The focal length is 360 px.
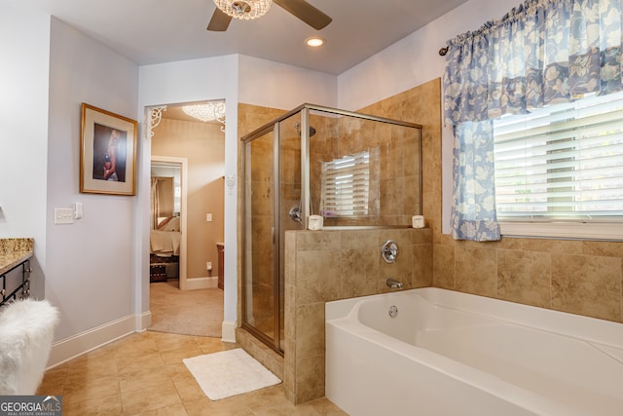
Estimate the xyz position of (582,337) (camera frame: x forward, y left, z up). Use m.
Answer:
(1.89, -1.44, -0.69)

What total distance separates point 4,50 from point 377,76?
2966 mm

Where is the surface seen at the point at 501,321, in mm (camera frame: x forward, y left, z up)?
(2211, -1185, -709)

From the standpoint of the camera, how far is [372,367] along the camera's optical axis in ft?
6.05

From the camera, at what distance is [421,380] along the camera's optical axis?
1.57 meters

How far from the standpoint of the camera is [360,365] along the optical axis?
1927mm

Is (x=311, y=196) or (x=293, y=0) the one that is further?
(x=311, y=196)

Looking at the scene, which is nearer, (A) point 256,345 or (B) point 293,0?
(B) point 293,0

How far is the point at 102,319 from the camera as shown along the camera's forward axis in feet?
10.3

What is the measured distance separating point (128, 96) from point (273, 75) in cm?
141

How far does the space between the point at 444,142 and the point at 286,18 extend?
154 cm

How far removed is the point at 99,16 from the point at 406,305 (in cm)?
313

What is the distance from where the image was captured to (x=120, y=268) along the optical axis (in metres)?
3.35

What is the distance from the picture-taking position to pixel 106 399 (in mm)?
2178

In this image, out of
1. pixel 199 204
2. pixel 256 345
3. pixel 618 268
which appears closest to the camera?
pixel 618 268

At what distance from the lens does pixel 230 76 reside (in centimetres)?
340

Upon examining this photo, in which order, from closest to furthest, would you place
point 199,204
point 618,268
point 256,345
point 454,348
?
point 618,268, point 454,348, point 256,345, point 199,204

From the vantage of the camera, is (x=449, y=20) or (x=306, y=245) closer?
(x=306, y=245)

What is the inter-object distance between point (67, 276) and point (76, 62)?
67.7 inches

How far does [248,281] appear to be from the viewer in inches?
128

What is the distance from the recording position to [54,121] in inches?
106

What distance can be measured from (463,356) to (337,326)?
90cm

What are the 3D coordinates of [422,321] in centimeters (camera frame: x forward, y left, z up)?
(259, -81, -82)
